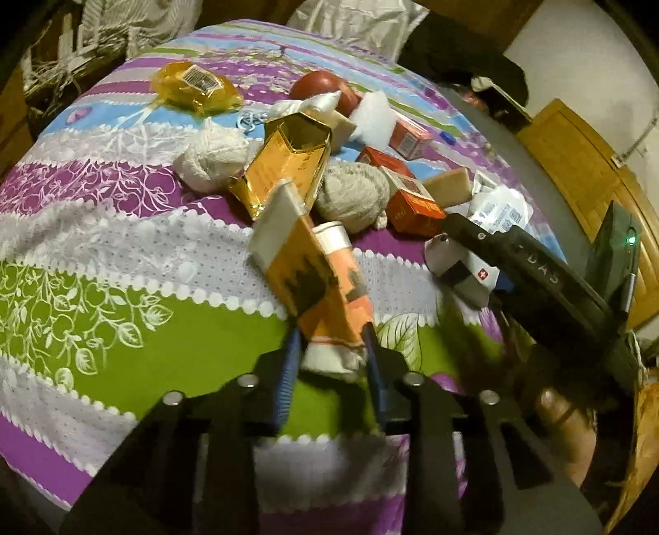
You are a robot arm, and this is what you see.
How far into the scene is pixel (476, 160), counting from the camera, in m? 0.424m.
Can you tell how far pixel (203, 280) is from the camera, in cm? 11.3cm.
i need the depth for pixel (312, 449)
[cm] 9.2cm.
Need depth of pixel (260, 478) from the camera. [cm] 7.9cm.
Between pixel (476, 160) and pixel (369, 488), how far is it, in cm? 55.2cm.
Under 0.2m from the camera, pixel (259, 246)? Yep.
